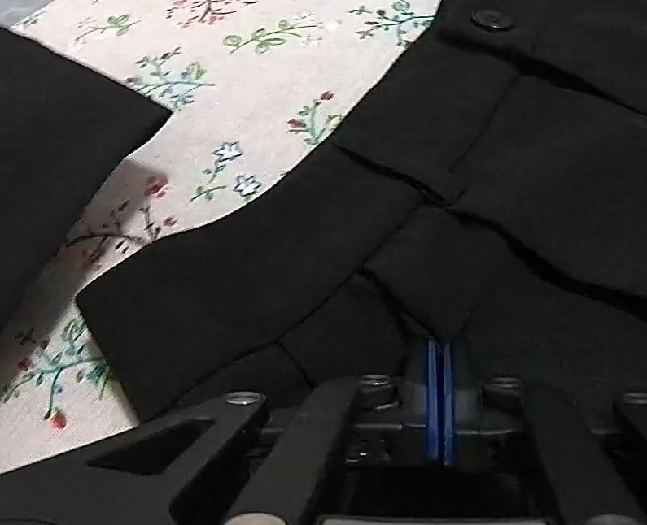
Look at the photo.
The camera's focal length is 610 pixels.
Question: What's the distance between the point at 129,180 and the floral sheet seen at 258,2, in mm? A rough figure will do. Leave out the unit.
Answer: 114

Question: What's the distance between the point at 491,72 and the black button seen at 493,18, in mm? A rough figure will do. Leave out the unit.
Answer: 31

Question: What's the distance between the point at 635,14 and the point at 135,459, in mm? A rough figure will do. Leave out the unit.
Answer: 242

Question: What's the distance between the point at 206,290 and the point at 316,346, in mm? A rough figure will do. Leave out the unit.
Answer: 34

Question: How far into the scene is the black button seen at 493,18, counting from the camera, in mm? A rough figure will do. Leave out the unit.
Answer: 218

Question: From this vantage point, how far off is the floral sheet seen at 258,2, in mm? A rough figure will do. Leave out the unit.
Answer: 264

